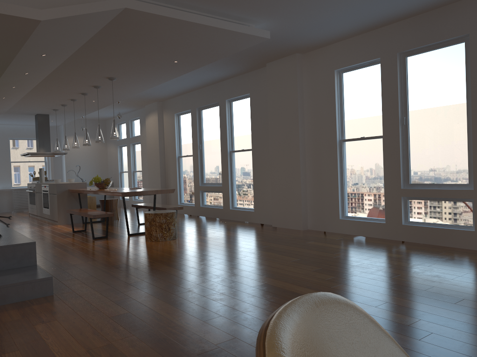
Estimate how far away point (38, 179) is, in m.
10.625
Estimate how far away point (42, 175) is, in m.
9.807
